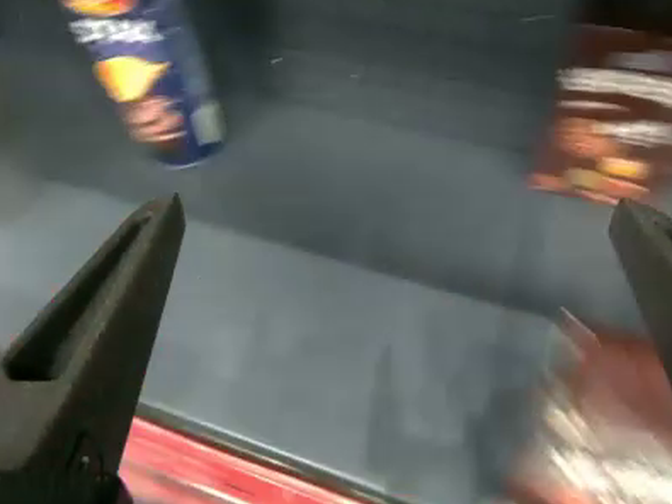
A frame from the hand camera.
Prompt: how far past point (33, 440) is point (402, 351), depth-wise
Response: 29.5 centimetres

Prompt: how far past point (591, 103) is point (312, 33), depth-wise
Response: 8.2 centimetres

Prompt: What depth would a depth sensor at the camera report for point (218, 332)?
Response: 38.0 centimetres

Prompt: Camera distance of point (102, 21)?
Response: 35.0 centimetres

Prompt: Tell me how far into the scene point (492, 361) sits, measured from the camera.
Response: 35.6 centimetres

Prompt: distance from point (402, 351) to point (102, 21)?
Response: 28.2 centimetres

